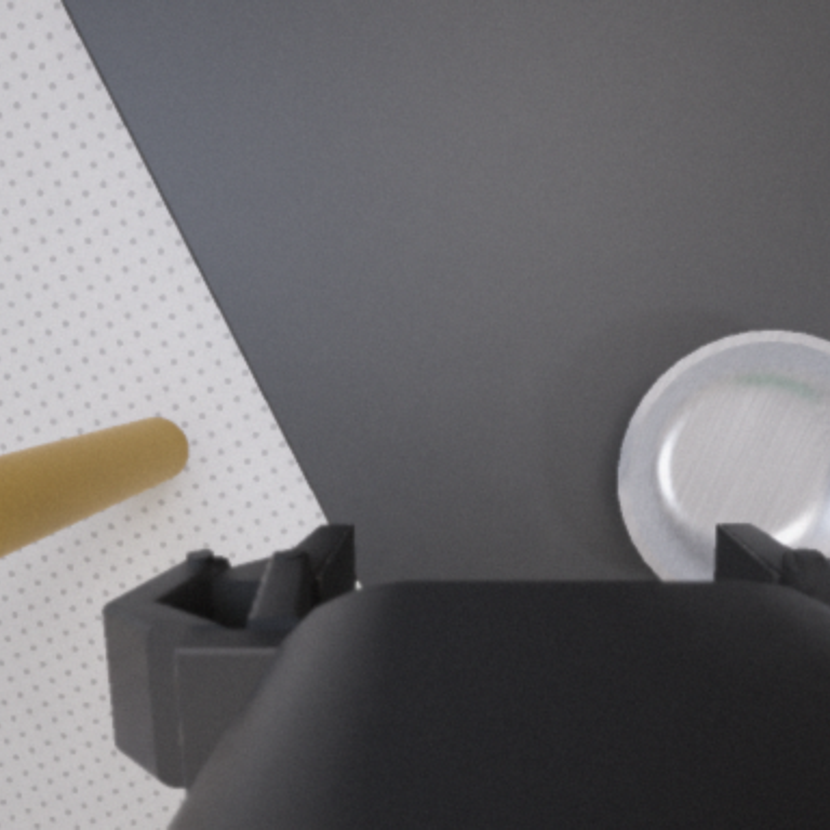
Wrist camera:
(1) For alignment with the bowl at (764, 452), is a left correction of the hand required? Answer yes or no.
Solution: no
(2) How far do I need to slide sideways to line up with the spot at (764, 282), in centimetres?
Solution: right by 7.5 cm
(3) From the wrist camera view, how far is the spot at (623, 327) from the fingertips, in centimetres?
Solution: 9.7 cm
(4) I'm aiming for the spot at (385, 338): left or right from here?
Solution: left
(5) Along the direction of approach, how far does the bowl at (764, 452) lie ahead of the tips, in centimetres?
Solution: 7.2 cm
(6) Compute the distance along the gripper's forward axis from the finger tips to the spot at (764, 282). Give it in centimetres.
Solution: 7.7 cm
